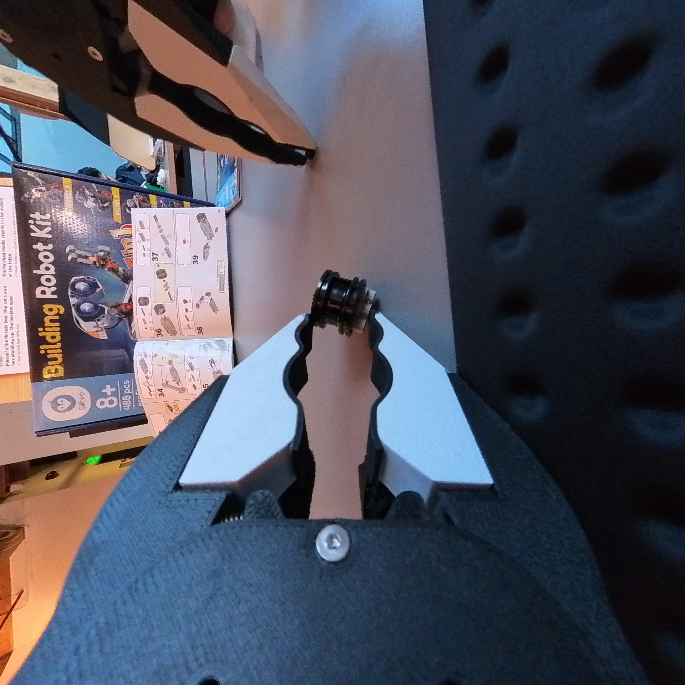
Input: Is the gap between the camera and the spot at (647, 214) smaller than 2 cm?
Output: No
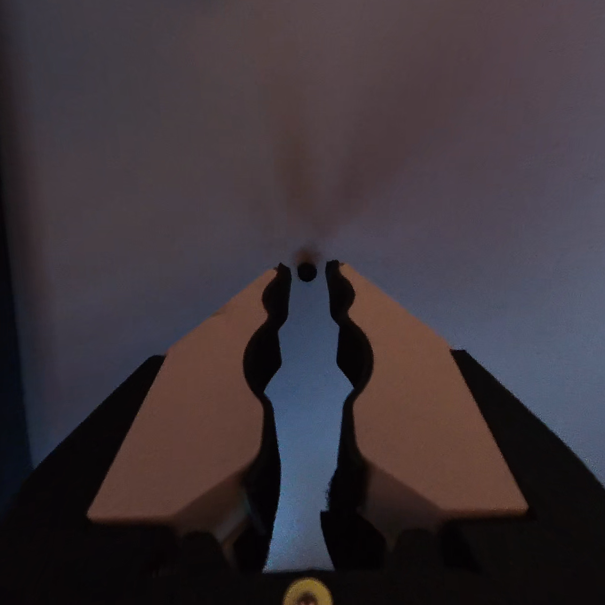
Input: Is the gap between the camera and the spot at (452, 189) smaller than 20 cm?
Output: Yes
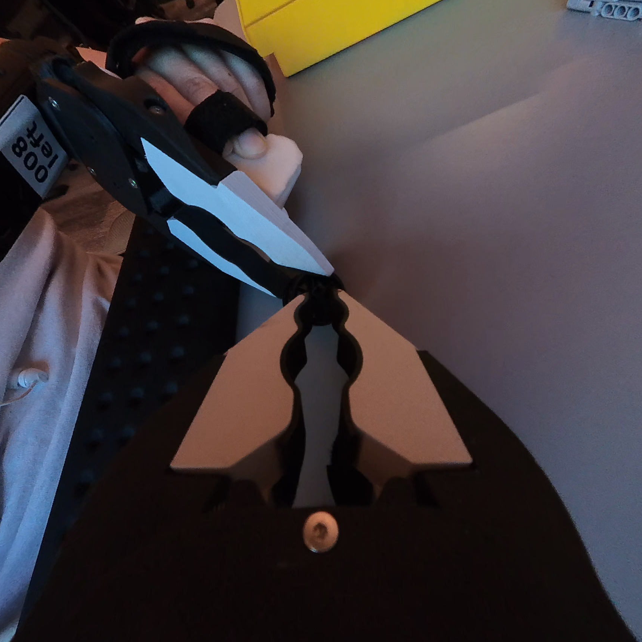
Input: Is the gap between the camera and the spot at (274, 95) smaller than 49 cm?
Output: Yes
